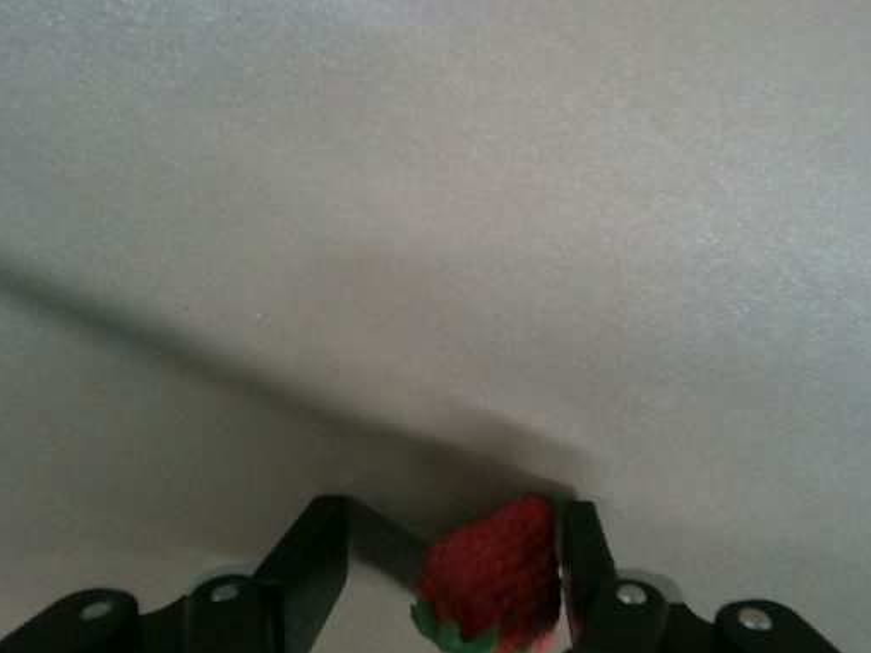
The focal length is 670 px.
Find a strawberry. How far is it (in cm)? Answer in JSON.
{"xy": [487, 587], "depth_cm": 13.1}
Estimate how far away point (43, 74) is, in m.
0.126
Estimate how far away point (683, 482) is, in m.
0.154
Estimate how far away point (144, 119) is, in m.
0.129
